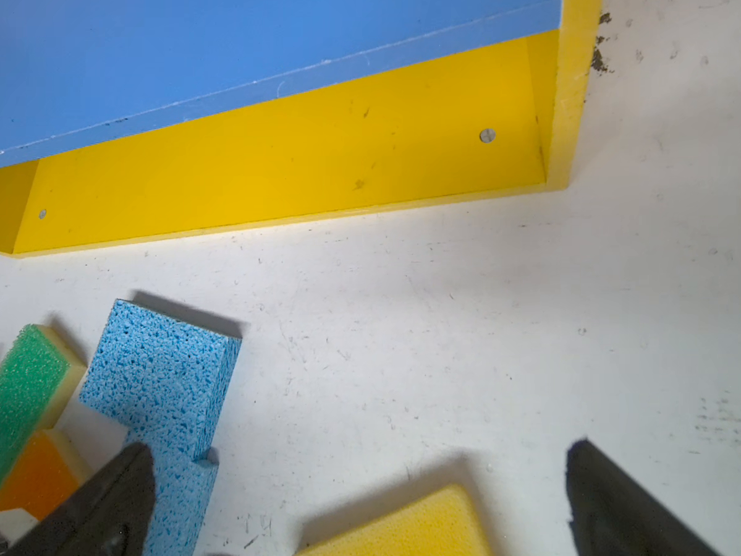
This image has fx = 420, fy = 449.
Which direction, right or left, do you sweep the green-topped sponge at pixel (38, 373) to get it farther from the gripper, as the camera sees it?

left

Suppose the light-blue sponge at pixel (158, 378) is dragged straight away from the green-topped sponge at pixel (38, 373). Which way does it move in the camera's view, right or left?

right

Which way, right or left, is the wrong direction to pan the camera to centre the light-blue sponge at pixel (158, 378)?

right

